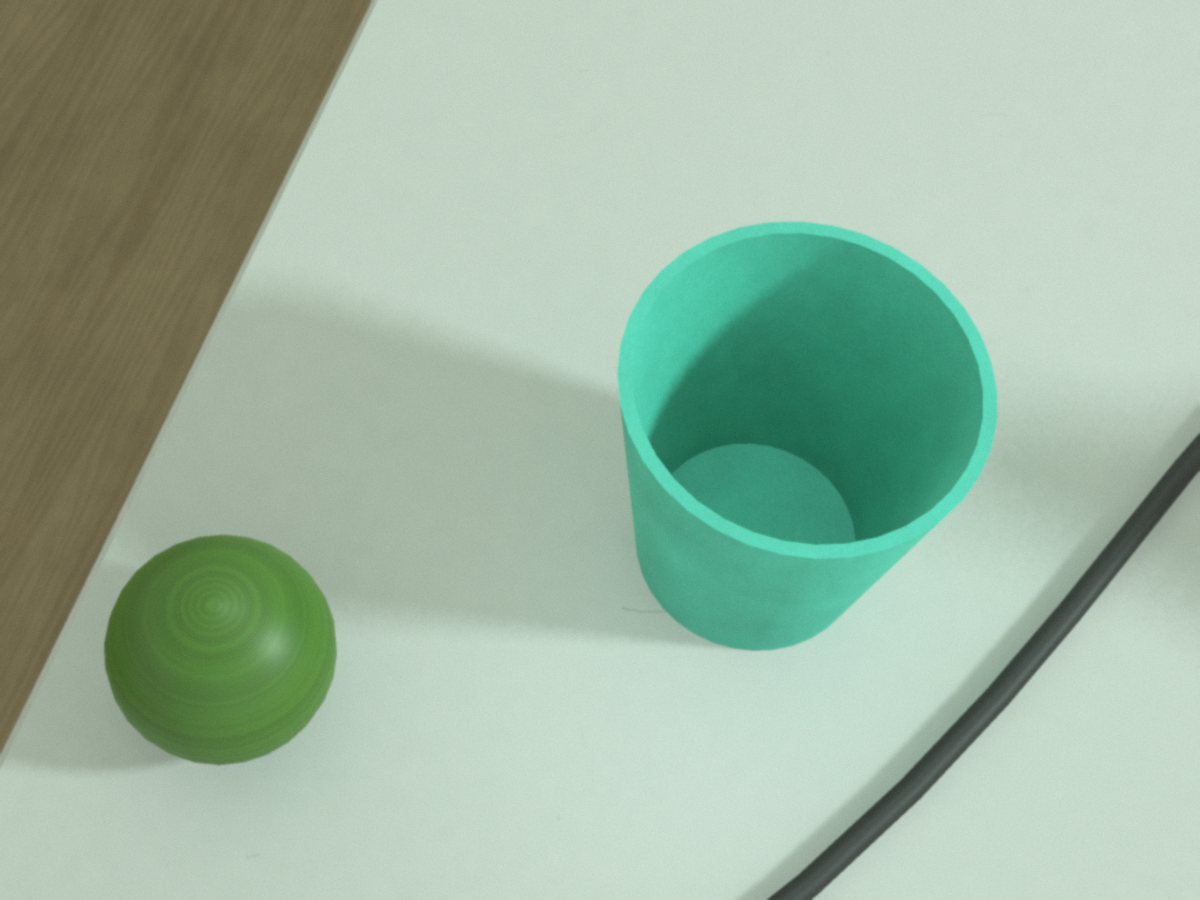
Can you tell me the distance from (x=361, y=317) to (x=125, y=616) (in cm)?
11.5

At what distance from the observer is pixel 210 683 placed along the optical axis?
0.429 meters

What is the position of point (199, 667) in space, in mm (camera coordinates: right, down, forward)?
(-82, 44, 428)

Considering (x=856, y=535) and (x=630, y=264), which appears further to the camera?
(x=630, y=264)

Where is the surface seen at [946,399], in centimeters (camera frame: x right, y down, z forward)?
(7.5, -1.1, 45.2)

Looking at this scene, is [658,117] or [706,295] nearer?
[706,295]

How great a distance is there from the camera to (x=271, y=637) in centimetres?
43.3

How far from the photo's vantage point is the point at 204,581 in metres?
0.434

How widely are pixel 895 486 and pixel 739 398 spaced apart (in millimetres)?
43

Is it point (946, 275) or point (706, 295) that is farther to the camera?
point (946, 275)

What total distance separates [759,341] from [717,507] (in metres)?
0.046

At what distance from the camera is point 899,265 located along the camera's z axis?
44.8cm

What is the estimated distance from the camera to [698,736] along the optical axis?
480 millimetres

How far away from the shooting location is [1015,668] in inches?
19.20

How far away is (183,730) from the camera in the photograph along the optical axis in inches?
17.08

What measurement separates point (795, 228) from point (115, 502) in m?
1.106

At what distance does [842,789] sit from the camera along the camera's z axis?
1.565ft
